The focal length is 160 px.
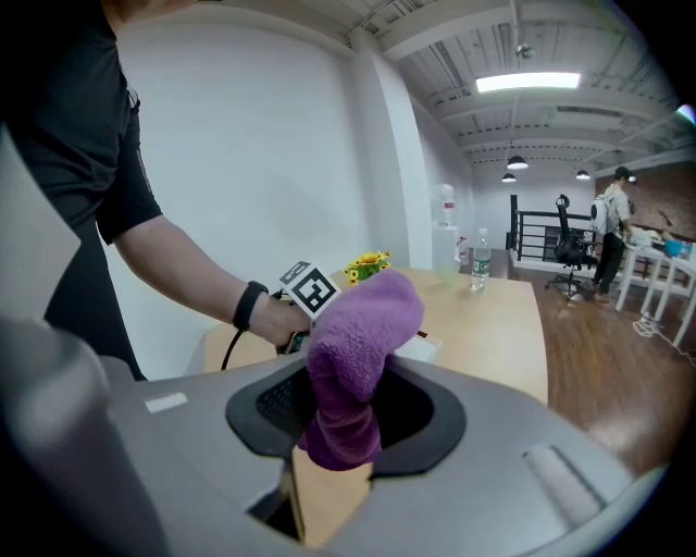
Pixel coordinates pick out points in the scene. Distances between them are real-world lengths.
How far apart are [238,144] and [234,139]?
31 mm

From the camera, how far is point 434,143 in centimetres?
226.3

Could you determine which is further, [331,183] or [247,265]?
[331,183]

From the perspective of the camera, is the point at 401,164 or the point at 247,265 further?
the point at 401,164

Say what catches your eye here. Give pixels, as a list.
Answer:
- cloth (353, 359)

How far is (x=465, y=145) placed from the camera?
305.6cm

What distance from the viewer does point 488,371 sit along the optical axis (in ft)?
0.817

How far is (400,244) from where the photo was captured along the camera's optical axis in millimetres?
1250

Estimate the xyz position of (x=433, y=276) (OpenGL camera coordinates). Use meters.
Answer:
(0.401, -0.011, -0.742)

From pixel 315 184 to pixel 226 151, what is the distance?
1.648 ft

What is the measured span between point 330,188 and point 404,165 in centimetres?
60.2

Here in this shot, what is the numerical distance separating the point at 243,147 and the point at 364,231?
0.928 metres

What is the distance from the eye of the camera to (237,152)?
57.2cm

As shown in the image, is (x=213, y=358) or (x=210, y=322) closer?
(x=213, y=358)

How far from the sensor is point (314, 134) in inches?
32.28

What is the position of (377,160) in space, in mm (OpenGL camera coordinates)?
(215, 876, -1108)

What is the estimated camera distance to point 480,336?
34.3 centimetres

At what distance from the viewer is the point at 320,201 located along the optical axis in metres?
0.926
